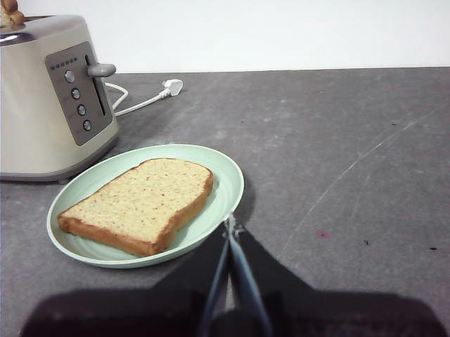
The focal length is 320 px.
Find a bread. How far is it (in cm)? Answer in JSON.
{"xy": [140, 204], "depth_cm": 31.5}
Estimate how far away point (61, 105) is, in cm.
36.0
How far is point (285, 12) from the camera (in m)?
0.666
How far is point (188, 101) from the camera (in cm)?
61.7
